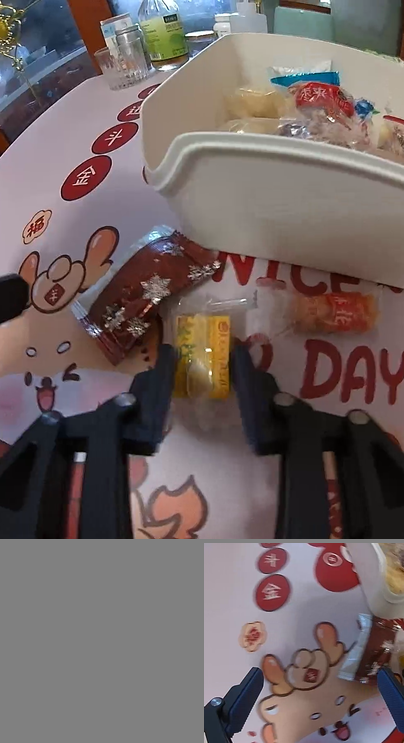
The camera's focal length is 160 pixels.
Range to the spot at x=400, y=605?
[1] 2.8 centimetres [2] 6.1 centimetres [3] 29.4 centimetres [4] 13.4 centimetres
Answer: [4] 13.4 centimetres
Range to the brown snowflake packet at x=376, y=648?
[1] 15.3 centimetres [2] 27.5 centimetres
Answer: [1] 15.3 centimetres
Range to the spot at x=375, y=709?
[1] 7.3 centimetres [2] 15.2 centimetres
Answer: [2] 15.2 centimetres
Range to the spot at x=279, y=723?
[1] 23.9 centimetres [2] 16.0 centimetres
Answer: [2] 16.0 centimetres
